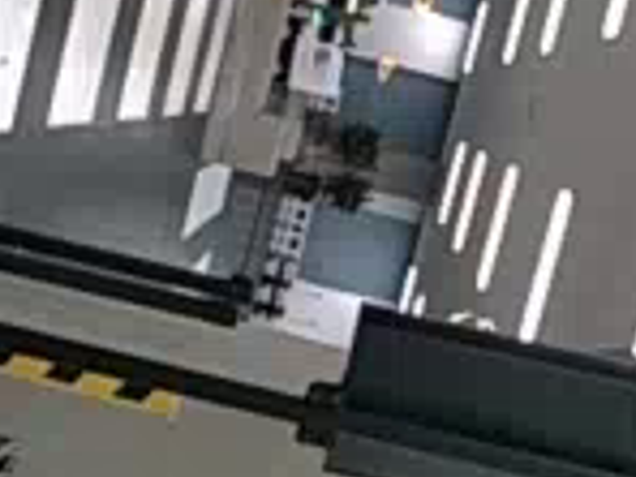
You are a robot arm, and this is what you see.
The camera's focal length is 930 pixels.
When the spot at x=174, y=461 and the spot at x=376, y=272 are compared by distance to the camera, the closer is the spot at x=174, y=461.
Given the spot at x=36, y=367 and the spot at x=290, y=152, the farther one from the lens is the spot at x=290, y=152.
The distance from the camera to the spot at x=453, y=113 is 12.00 m.
